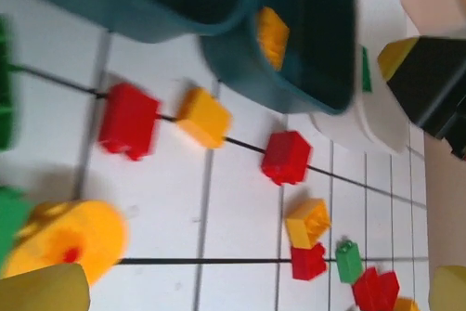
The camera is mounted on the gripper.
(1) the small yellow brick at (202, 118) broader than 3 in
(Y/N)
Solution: N
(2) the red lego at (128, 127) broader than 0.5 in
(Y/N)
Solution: Y
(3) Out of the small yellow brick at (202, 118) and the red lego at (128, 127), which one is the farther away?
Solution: The small yellow brick is further away.
